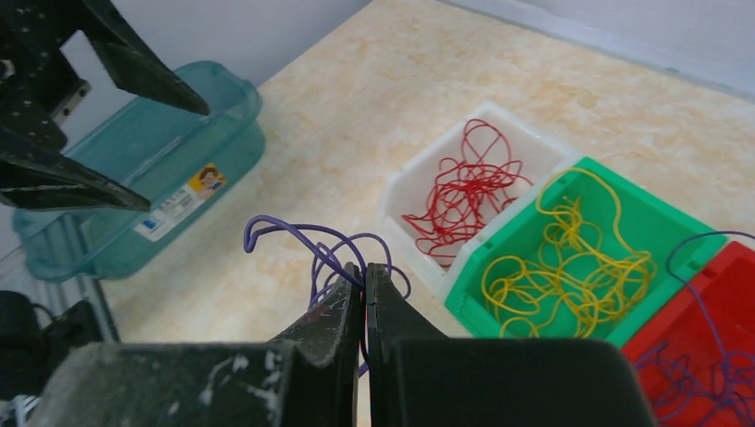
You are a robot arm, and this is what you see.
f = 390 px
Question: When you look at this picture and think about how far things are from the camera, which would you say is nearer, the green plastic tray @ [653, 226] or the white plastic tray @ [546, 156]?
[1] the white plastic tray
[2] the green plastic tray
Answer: [2] the green plastic tray

